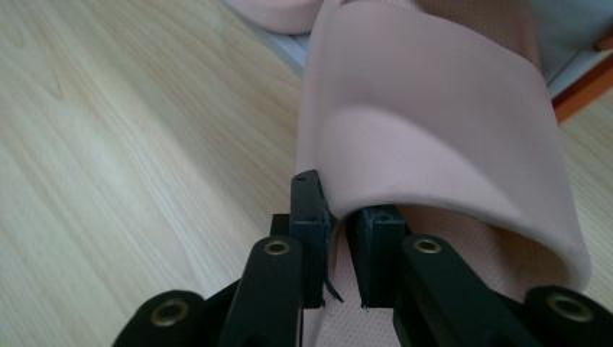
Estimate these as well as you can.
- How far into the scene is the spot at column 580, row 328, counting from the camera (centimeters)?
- 4.9 centimeters.
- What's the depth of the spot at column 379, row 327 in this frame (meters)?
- 0.131 meters.
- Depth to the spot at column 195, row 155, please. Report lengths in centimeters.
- 19.0 centimeters.
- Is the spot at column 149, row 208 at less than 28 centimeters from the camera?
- Yes.
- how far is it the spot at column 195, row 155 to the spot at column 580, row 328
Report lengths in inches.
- 7.2 inches.
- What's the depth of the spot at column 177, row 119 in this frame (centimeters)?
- 19.5 centimeters.
